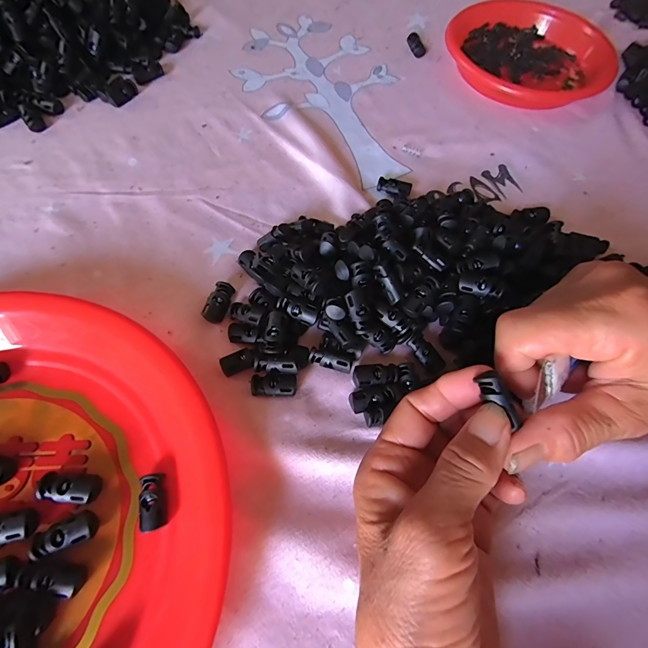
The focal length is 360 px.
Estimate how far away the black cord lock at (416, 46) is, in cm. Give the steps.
Opposite edges: (410, 33), (422, 57)
Physical size ≈ 2.9 cm
Size in the image = √((422 − 410)² + (57 − 33)²) = 27 px
Depth = focal length × physical size / size in the image = 360 × 2.9 / 27 = 38.7 cm
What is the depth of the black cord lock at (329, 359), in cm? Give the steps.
Opposite edges: (309, 353), (353, 364)
Physical size ≈ 2.8 cm
Size in the image = √((353 − 309)² + (364 − 353)²) = 45 px
Depth = focal length × physical size / size in the image = 360 × 2.8 / 45 = 22.4 cm
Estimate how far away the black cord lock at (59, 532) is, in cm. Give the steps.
Opposite edges: (28, 553), (99, 521)
Physical size ≈ 3.9 cm
Size in the image = √((99 − 28)² + (553 − 521)²) = 78 px
Depth = focal length × physical size / size in the image = 360 × 3.9 / 78 = 18.0 cm
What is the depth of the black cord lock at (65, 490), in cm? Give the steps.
Opposite edges: (37, 485), (101, 490)
Physical size ≈ 3.4 cm
Size in the image = √((101 − 37)² + (490 − 485)²) = 64 px
Depth = focal length × physical size / size in the image = 360 × 3.4 / 64 = 19.1 cm
